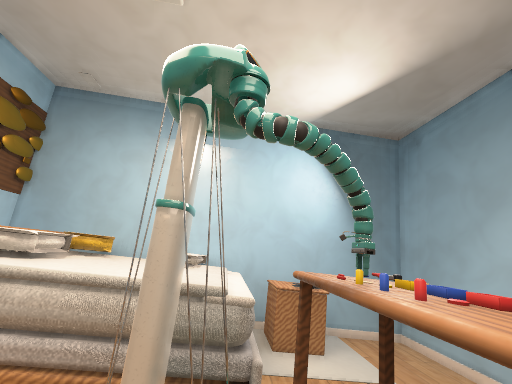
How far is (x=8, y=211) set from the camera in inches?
114.58

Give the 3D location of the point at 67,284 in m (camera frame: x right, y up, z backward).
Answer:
(-1.014, -0.497, -1.373)

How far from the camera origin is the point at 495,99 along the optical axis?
2380 mm

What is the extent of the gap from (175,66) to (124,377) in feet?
3.549

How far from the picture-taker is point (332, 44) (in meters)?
2.229

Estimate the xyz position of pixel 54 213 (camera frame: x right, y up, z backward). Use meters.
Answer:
(-2.384, -0.254, -3.021)

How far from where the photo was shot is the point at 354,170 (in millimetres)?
1034

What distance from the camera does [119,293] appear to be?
1377 millimetres

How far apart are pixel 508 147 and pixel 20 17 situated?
4.495 metres

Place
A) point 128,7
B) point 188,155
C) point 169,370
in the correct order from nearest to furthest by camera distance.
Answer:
point 188,155 < point 169,370 < point 128,7

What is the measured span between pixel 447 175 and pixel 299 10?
2.306 meters

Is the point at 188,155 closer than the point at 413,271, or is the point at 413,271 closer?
the point at 188,155

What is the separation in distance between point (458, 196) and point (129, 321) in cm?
310.3

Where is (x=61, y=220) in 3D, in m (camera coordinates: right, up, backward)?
(-2.295, -0.336, -3.013)

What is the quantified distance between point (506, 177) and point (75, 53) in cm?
431.6

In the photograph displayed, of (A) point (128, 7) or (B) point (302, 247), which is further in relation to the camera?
(B) point (302, 247)

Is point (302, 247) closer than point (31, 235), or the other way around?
point (31, 235)

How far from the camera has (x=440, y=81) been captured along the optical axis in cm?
251.3

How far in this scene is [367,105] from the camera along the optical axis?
3.023 m

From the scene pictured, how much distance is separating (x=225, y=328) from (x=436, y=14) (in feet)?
8.182

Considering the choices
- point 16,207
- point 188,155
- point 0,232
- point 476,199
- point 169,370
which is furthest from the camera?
point 16,207

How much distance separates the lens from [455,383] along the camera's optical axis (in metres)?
2.127

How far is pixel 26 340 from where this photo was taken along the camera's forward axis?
1259 millimetres
